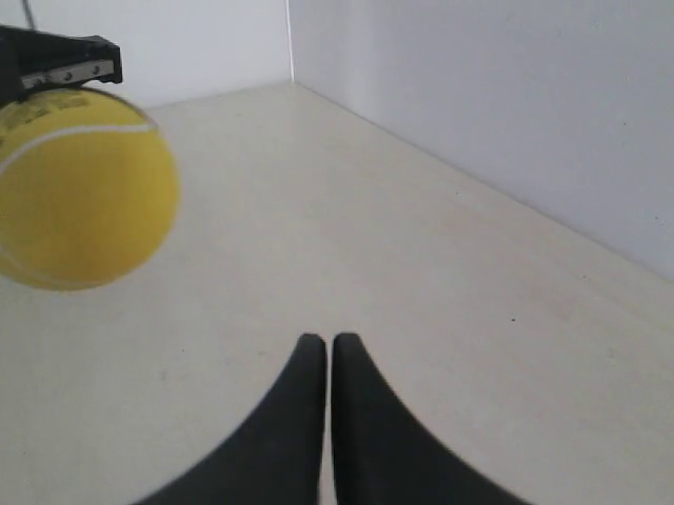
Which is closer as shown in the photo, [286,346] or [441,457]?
[441,457]

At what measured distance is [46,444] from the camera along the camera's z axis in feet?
1.000

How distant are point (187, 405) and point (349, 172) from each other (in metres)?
0.361

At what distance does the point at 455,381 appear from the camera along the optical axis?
336mm

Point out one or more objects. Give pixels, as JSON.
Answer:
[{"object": "ball", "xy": [78, 188]}]

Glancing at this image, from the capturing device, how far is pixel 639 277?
0.427 metres

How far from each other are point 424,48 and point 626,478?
1.545ft

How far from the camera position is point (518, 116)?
1.667 feet

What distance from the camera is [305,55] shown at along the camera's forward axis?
2.828 feet

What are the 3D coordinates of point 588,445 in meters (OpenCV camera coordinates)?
(0.141, 0.121, 0.294)

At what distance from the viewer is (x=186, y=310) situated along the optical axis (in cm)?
40.5

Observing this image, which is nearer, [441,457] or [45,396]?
[441,457]

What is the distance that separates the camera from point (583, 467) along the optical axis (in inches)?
11.12

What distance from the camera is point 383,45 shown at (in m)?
0.665

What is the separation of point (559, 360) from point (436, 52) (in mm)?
372

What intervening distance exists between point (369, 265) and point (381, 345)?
3.89 inches

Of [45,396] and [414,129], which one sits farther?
[414,129]

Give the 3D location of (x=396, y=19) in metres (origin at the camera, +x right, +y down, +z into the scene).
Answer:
(0.073, -0.254, 0.628)
